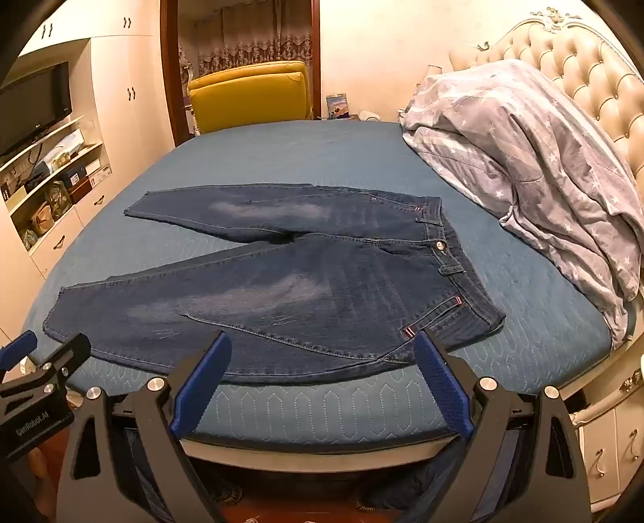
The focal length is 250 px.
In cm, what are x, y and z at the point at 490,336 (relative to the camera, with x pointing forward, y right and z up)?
(31.9, 26.3, -11.1)

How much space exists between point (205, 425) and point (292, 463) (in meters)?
0.161

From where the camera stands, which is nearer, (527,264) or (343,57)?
(527,264)

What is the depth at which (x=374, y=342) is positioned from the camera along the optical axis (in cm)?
31.8

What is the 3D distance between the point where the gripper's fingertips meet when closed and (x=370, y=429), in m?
0.211

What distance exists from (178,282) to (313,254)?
0.851ft

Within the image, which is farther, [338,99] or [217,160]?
[338,99]

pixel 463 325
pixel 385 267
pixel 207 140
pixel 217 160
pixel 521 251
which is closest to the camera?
pixel 463 325

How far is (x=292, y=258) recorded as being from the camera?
43.0cm

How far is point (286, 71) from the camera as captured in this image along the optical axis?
123.6cm

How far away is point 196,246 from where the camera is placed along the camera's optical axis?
1.594 feet

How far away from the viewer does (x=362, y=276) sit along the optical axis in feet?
1.304

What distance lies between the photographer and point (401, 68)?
1.667 meters

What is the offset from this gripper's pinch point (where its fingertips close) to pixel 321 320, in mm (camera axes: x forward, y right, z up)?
(214, -5, -38)

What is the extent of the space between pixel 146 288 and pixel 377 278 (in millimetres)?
433

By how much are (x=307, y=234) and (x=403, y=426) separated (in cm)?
35.5

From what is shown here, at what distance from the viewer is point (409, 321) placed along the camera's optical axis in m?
0.340

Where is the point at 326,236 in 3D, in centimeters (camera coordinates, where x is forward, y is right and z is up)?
(45.0, 0.3, 5.5)

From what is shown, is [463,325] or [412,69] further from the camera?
[412,69]

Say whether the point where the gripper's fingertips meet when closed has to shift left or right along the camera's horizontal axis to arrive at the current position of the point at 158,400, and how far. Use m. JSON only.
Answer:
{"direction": "left", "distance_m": 0.059}

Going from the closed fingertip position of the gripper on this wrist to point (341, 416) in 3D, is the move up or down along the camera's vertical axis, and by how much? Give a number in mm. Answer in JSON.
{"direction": "down", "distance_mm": 146}

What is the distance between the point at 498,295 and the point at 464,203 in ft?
1.186

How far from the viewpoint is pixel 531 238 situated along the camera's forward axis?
47.6cm

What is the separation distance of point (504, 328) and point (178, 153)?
1555mm

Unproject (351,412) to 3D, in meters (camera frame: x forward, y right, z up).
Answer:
(0.263, 0.033, -0.177)

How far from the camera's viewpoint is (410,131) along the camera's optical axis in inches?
44.28

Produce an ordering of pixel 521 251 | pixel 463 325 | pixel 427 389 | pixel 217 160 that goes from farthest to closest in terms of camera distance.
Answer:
1. pixel 217 160
2. pixel 521 251
3. pixel 463 325
4. pixel 427 389
